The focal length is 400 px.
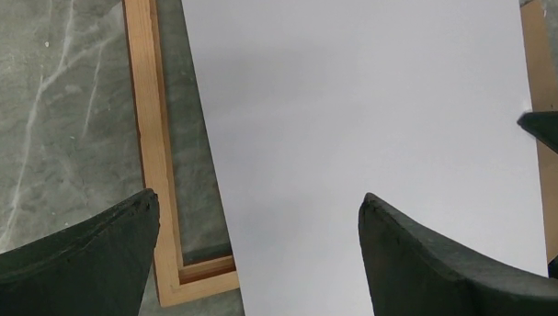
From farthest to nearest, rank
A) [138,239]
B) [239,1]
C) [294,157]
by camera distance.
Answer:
[294,157]
[239,1]
[138,239]

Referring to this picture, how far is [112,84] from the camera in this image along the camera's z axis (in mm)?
254

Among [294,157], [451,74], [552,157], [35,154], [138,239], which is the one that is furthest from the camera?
[552,157]

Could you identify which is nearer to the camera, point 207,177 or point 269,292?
point 207,177

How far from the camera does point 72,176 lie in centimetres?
25.3

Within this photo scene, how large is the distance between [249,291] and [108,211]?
21.8 cm

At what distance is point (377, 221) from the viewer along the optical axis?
0.406 ft

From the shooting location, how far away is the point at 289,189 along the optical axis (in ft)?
1.052

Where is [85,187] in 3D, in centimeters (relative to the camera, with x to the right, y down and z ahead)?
(-12.6, 1.9, 25.8)

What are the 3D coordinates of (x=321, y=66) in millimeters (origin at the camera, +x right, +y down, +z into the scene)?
(34, -74, 320)

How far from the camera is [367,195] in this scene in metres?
0.155

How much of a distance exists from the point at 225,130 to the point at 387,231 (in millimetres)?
200

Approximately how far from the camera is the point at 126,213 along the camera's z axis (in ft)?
0.377

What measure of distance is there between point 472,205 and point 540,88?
0.623 ft

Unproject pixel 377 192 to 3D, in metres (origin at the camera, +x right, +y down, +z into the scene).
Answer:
(0.085, 0.030, 0.344)

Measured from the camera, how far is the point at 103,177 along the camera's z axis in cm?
26.2

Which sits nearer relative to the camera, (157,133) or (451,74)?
(157,133)

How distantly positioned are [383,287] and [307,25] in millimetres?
241

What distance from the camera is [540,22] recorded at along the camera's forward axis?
1.426 ft

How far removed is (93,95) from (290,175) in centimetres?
15.5

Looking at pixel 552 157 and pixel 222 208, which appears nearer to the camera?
pixel 222 208

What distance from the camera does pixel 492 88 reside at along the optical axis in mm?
374

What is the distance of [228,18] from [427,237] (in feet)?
0.751
